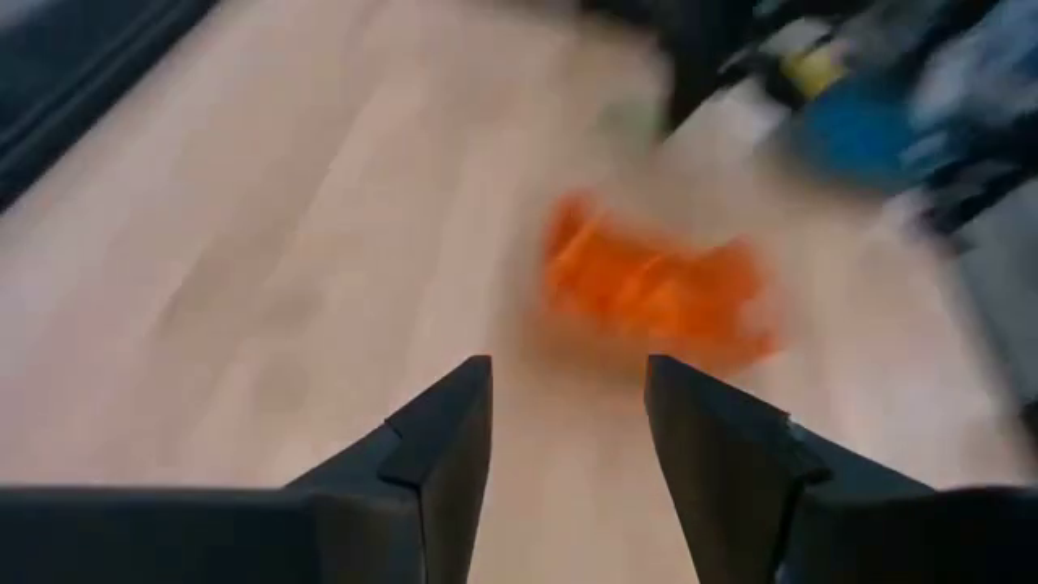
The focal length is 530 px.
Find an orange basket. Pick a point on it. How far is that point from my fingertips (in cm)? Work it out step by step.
Where the fingertips would meet: at (572, 389), depth ≈ 11.0 cm
Orange basket: at (660, 294), depth ≈ 34.3 cm
Ahead = object depth − fingertip depth = 34.3 − 11.0 = 23.3 cm
Right of the fingertips ≈ 8.0 cm
Down from the fingertips ≈ -2.1 cm
Total distance = √(ahead² + right² + down²) = √(23.3² + 8.0² + (-2.1)²) = 24.7 cm
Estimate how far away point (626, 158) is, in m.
0.463
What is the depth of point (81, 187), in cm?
32.3
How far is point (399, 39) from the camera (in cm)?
47.8
